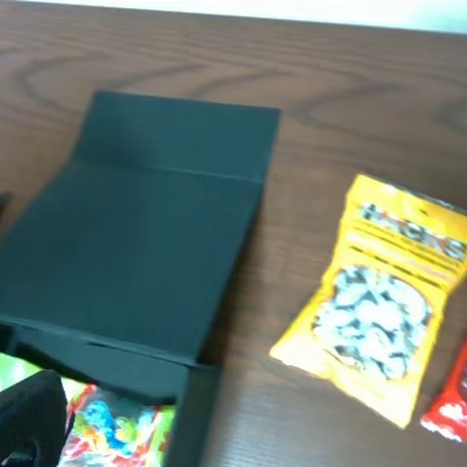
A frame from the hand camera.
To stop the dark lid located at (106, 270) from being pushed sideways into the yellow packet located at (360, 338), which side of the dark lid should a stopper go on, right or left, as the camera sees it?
right
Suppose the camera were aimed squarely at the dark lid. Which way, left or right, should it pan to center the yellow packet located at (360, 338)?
right
